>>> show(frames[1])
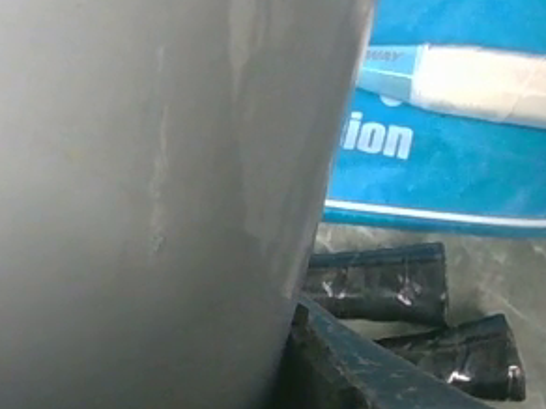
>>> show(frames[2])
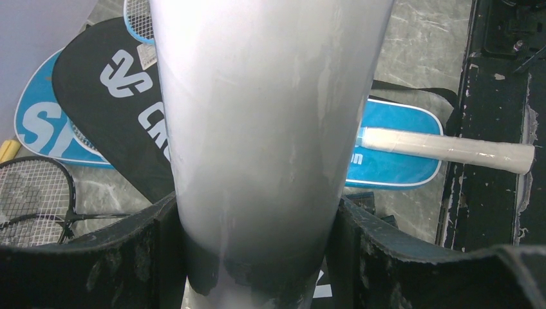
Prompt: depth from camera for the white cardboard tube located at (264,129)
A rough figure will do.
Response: 7 cm

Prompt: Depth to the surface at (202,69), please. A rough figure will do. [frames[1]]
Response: 7 cm

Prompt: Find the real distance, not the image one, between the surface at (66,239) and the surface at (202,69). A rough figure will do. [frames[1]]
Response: 2 cm

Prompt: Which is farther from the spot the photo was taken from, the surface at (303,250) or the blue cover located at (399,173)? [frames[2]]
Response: the blue cover located at (399,173)

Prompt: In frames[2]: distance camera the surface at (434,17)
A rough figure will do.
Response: 39 cm

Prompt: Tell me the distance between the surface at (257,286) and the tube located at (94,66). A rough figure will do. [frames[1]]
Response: 3 cm

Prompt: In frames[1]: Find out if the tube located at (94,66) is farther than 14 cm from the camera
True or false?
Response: false

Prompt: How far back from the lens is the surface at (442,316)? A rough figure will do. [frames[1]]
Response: 31 cm

